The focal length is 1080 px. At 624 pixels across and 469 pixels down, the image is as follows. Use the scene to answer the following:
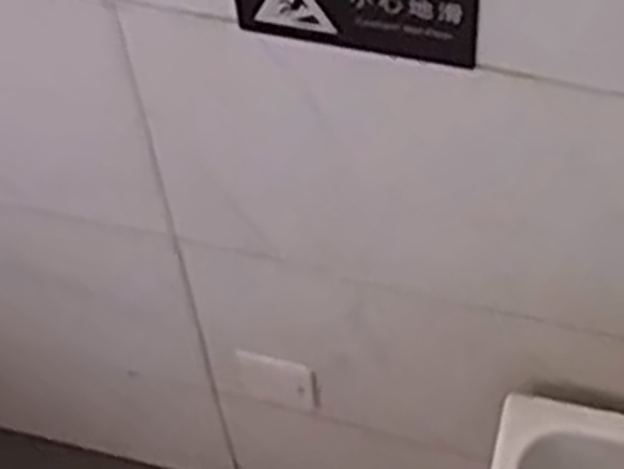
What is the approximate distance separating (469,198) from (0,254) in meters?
0.583

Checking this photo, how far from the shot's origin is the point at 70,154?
1.062 meters

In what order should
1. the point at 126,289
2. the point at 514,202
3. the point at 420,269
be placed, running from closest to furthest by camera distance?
the point at 514,202 → the point at 420,269 → the point at 126,289

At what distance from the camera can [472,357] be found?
102.2cm

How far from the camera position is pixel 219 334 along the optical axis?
115.1 cm

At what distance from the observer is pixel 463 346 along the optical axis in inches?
39.86

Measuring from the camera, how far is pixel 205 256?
42.13 inches

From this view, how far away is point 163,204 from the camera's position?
103.3cm

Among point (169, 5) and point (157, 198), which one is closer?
point (169, 5)

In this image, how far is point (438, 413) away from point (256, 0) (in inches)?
20.71

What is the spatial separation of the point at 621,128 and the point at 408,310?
12.14 inches

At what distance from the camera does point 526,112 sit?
2.564 feet

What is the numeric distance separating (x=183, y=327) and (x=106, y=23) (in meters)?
0.404

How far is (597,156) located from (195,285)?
47.3 centimetres

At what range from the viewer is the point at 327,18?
30.09 inches

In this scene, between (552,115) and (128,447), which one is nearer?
(552,115)

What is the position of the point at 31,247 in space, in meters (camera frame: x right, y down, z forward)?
(-0.299, 0.014, 1.188)

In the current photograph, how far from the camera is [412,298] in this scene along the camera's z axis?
3.236ft

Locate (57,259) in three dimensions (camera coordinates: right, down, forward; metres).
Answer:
(-0.271, 0.026, 1.186)

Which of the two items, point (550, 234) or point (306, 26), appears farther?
point (550, 234)

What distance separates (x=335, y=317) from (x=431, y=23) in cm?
39.1

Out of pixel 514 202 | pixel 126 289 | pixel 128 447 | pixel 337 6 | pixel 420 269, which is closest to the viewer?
pixel 337 6

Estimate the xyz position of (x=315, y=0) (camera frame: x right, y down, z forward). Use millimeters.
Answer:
(3, -163, 755)
